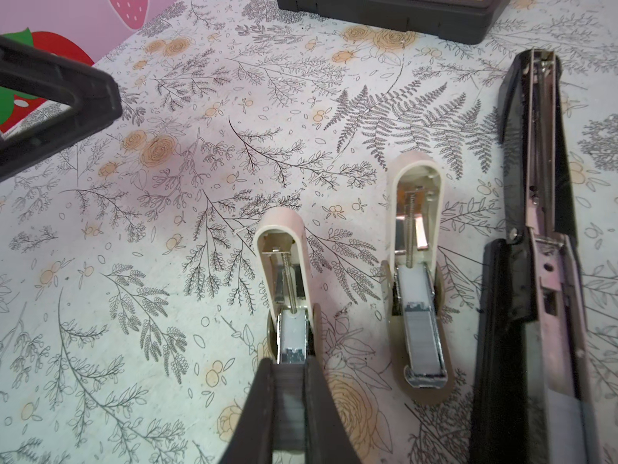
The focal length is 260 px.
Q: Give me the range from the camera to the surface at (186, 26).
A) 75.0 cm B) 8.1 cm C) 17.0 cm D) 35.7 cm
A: D
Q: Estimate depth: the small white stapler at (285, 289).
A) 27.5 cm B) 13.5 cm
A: B
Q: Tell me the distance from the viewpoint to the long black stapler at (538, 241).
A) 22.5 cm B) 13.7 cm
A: B
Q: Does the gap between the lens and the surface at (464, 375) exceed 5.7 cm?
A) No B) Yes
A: B
